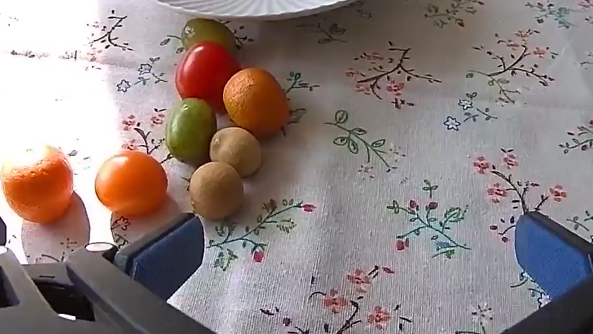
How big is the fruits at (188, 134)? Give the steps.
Real size ≈ 3.4 cm
Opposite edges: (181, 162), (198, 99)
Size in pixels = √((198 - 181)² + (162 - 99)²) = 65 px
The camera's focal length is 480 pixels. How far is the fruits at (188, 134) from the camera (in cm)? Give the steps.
Depth = focal length × real size / size in pixels = 480 × 3.4 / 65 = 25.1 cm
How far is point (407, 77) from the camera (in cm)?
29.1
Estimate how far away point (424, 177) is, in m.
0.246
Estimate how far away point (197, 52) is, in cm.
25.5
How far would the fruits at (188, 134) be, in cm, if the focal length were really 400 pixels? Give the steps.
Depth = focal length × real size / size in pixels = 400 × 3.4 / 65 = 20.9 cm
